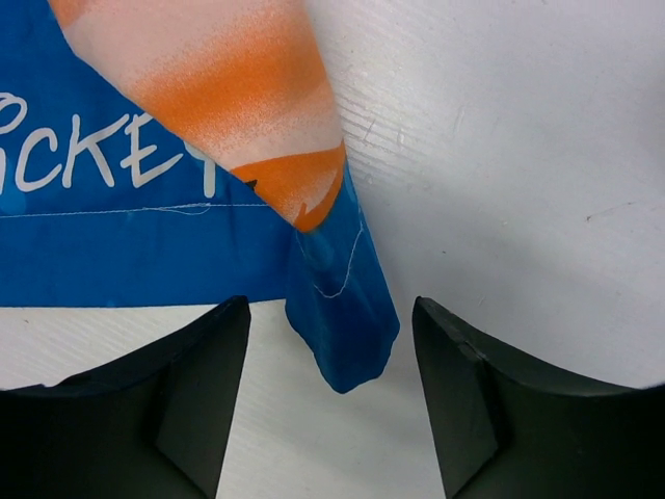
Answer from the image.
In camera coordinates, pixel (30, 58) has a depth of 174 mm.
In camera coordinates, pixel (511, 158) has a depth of 170 mm.
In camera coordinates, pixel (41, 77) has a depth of 175 mm.
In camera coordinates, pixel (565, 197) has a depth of 171 mm.
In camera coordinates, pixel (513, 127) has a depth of 168 mm.
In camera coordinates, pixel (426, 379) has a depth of 129 mm.
